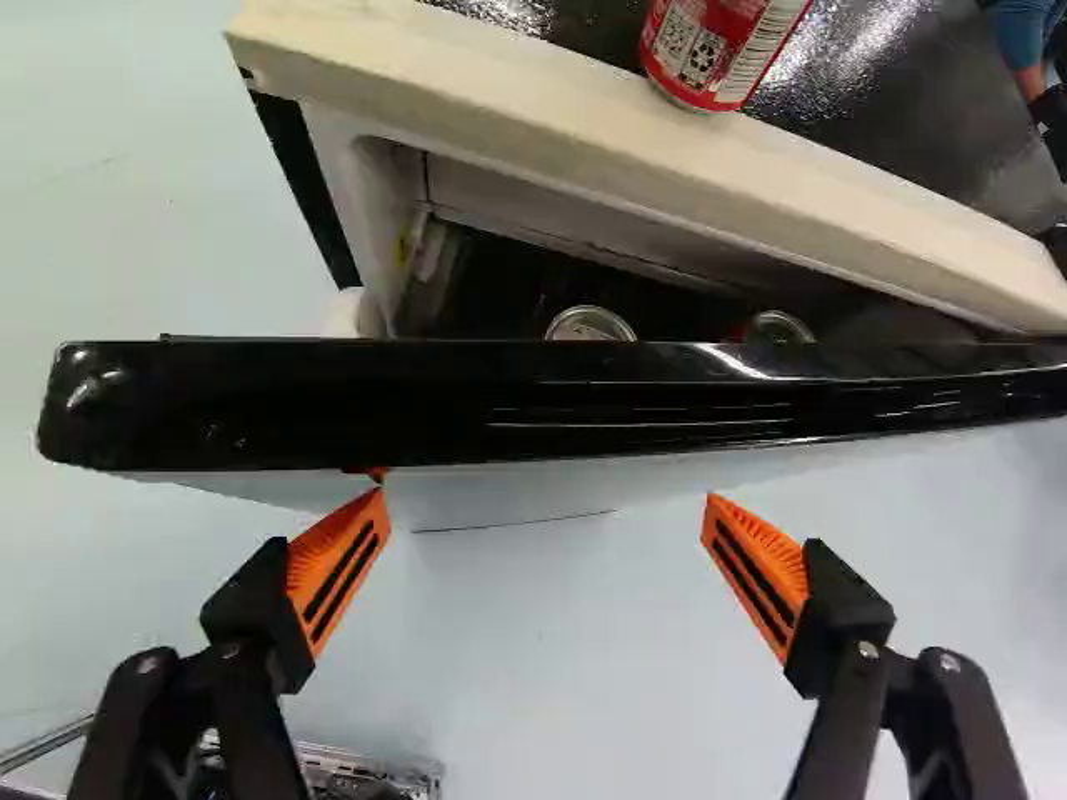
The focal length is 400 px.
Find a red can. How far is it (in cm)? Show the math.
Position in the image: (709, 50)
Endpoints: (641, 55), (776, 55)
Size in the image = 776 - 641 = 135 px
True size ≈ 5.6 cm
Distance from the camera = focal length * true size / size in the image = 400 * 5.6 / 135 = 16.6 cm
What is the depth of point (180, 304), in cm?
82.9
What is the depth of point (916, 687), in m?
0.099
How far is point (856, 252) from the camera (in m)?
0.191
